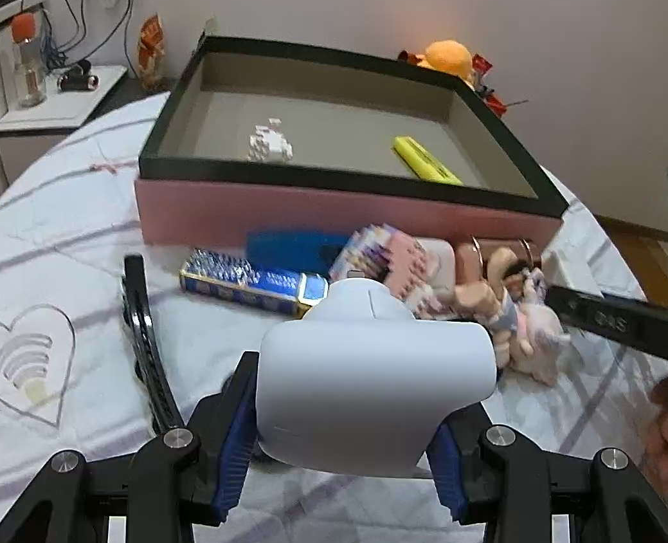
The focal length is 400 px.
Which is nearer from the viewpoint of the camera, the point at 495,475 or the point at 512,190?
the point at 495,475

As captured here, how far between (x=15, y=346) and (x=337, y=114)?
340 mm

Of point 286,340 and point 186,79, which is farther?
point 186,79

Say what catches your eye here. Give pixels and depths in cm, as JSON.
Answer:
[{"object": "block model", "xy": [389, 261], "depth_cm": 20.2}, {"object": "blue-gold pack", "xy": [251, 284], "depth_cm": 20.4}, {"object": "black strip", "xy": [145, 338], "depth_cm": 16.3}]

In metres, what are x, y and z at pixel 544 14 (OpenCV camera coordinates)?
(0.729, -0.877, 1.006)

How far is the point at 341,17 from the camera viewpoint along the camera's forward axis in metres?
1.01

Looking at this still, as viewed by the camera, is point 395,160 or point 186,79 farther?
point 395,160

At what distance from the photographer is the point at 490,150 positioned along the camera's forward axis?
1.115 ft

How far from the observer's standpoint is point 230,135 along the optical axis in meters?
0.31

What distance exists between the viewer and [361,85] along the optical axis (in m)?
0.39

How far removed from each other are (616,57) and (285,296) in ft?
5.62

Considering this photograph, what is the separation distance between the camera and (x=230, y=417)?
84 millimetres

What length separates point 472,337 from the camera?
9.0 centimetres

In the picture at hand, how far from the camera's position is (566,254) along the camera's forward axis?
0.27 m

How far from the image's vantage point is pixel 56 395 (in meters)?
0.14

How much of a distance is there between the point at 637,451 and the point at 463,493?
220 mm

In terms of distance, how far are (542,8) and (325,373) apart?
1.47 metres

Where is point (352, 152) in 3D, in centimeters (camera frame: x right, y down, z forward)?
(1.5, -10.1, 32.8)
